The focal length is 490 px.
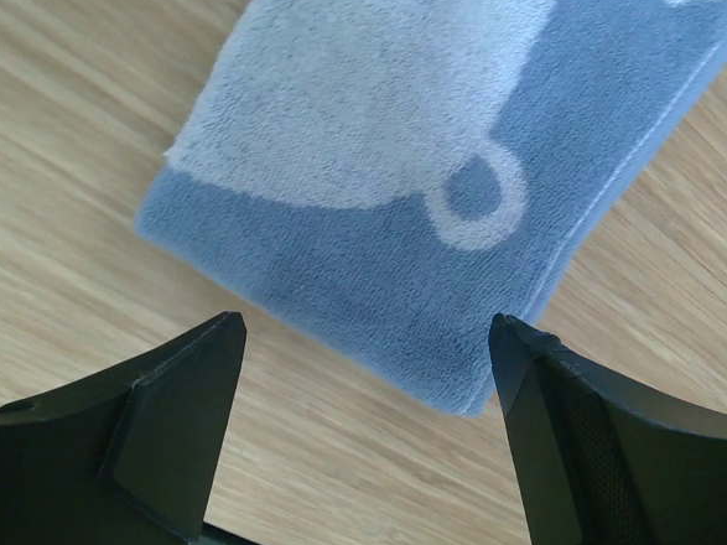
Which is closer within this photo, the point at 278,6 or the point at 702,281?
the point at 278,6

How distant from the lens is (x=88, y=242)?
0.524ft

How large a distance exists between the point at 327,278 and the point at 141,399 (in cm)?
7.7

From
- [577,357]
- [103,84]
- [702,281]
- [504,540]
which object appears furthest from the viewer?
[504,540]

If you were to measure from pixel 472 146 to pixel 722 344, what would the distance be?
0.500 ft

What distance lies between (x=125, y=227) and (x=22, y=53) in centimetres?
5.6

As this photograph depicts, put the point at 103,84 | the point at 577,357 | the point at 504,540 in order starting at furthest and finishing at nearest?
the point at 504,540, the point at 103,84, the point at 577,357

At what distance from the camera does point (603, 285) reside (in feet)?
0.621

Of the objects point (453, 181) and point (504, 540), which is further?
point (504, 540)

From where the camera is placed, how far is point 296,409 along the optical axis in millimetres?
189

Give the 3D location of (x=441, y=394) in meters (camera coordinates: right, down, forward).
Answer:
(0.027, 0.043, 0.169)

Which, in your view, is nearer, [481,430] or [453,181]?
[453,181]

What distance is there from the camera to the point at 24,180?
5.96 inches

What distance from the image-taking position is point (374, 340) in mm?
163

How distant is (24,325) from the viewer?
16.5 cm

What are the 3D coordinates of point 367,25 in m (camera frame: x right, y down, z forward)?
(0.001, -0.068, 0.132)

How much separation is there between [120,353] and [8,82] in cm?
9.2

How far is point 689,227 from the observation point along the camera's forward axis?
0.611 ft

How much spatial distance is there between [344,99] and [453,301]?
2.91 inches

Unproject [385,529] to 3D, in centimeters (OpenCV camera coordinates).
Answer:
(1.0, 11.3, 21.3)

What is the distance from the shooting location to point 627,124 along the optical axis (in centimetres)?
15.4

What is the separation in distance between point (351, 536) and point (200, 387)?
0.136m

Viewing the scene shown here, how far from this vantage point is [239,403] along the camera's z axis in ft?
0.607
